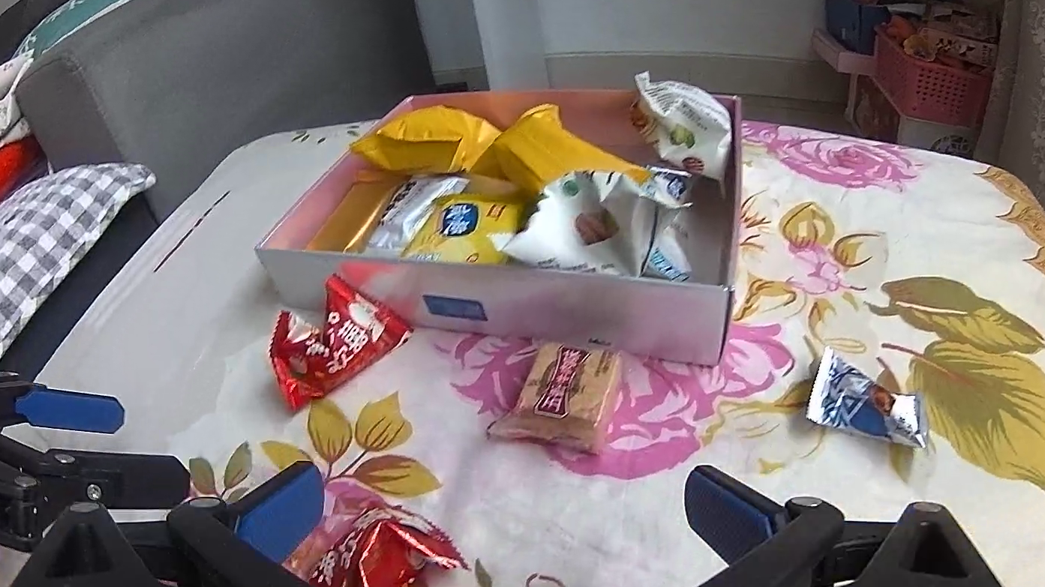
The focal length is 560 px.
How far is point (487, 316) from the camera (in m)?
0.26
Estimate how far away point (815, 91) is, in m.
1.06
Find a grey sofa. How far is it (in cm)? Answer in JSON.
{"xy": [208, 54], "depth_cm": 55.9}
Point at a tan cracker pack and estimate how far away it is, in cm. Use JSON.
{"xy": [564, 399], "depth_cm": 21.7}
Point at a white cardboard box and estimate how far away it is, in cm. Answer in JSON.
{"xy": [583, 316], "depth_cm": 24.3}
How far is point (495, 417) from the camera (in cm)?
24.3
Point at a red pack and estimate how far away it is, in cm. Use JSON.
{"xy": [335, 350], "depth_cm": 25.3}
